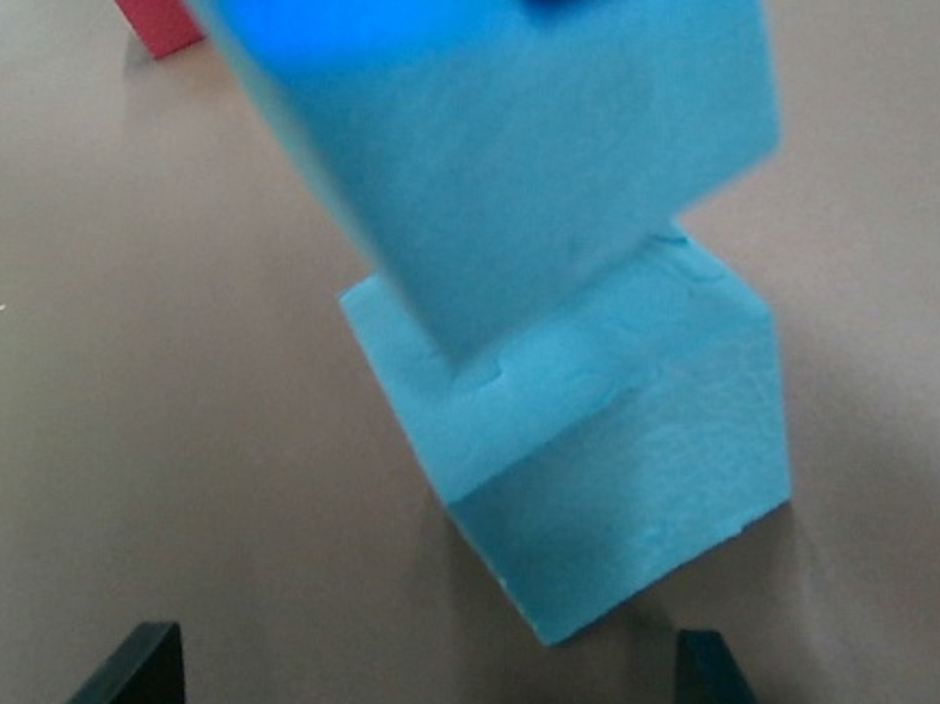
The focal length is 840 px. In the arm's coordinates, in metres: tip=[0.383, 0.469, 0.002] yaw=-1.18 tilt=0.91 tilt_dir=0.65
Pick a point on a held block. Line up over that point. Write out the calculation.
Held block: pixel (468, 79)
Going straight down, the gripper lands at: (459, 669)
Error right in the image: about 0.044 m
Error up in the image: about 0.018 m
Image right, in the arm's axes = (cos(yaw), sin(yaw)) = (cos(-1.18), sin(-1.18)) = (0.381, -0.925)
Image up, in the arm's axes = (-sin(yaw), cos(yaw)) = (0.925, 0.381)
Move = error right * image right + error up * image up = 0.044 * (0.381, -0.925) + 0.018 * (0.925, 0.381) = (0.033, -0.034) m
New position = tip + move = (0.383, 0.469) + (0.033, -0.034) = (0.416, 0.435) m
Distance to move = sqrt(0.033^2 + (-0.034)^2) = 0.047 m
Lined up already (within 0.02 m)? 0.047 >= 0.02, so no
